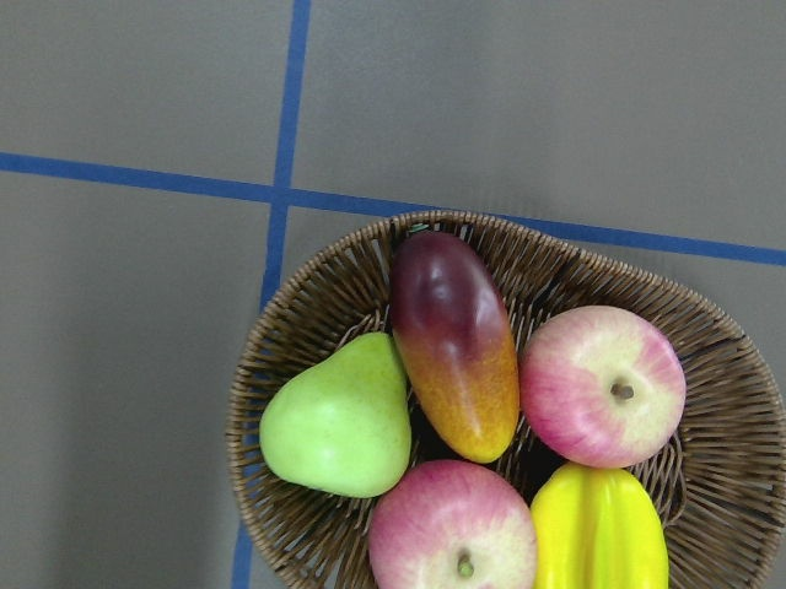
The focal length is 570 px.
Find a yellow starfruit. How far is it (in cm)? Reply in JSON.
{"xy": [602, 540], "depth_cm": 28.3}
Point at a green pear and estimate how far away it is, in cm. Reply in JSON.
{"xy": [334, 426], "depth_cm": 26.7}
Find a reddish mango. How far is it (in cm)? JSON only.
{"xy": [448, 315], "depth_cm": 26.9}
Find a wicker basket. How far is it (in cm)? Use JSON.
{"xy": [716, 485], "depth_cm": 33.2}
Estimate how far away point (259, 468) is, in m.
0.301
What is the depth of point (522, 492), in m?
0.333
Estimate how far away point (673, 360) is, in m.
0.278
